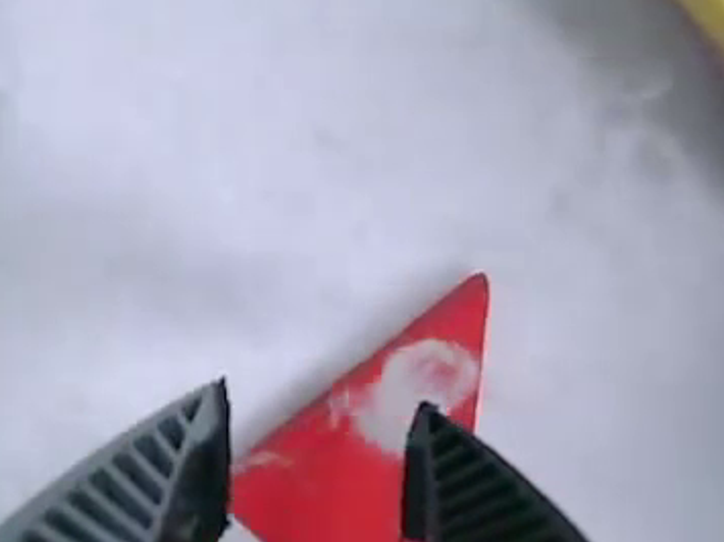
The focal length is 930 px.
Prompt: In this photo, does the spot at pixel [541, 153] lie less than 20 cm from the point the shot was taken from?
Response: yep

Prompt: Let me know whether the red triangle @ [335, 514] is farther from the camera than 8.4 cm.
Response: yep

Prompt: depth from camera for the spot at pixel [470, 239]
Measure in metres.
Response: 0.161

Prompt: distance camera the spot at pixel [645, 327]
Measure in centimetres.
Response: 17.2

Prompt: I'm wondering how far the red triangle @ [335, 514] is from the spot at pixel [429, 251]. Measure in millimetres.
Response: 58

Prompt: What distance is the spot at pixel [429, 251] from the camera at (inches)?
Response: 6.4

